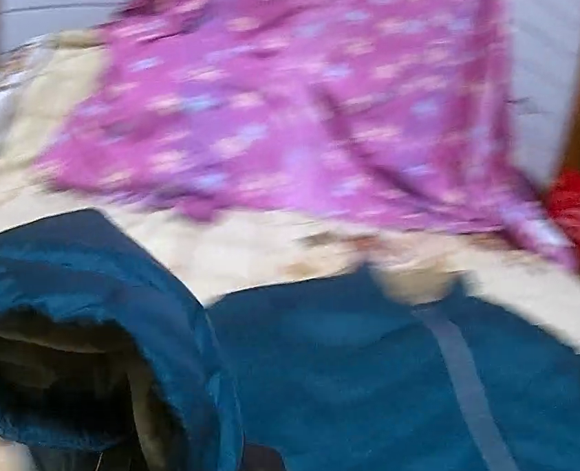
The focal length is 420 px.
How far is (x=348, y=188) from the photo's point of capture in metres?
0.922

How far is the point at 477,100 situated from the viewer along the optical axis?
0.970 m

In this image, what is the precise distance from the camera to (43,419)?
0.084 metres

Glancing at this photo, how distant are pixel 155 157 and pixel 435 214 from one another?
66.8 centimetres

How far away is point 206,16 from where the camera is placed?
0.810 metres

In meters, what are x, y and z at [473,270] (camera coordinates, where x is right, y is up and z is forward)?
(0.328, -0.048, 0.706)

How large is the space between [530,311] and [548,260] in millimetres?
435

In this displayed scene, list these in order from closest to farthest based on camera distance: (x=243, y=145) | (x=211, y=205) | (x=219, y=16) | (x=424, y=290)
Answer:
1. (x=424, y=290)
2. (x=211, y=205)
3. (x=243, y=145)
4. (x=219, y=16)

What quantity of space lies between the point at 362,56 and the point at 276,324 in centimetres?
77.1

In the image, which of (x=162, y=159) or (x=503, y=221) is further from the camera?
(x=503, y=221)

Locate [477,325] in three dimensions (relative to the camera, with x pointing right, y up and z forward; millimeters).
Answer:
(235, -98, 480)

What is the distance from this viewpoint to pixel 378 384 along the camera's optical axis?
351 millimetres

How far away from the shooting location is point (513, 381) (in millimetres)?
415

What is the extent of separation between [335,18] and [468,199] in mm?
541

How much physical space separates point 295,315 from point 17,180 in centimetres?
48.1

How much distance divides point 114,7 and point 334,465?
3.375 feet

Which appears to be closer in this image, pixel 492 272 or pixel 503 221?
pixel 492 272

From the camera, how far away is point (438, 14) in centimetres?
90.1

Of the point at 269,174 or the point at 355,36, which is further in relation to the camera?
the point at 355,36

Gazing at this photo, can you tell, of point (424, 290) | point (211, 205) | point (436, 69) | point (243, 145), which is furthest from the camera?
point (436, 69)

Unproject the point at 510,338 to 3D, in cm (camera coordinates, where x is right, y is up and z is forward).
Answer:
(28.9, -11.3, 48.0)

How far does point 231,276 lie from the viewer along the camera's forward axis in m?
0.465

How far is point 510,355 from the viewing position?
0.452 meters
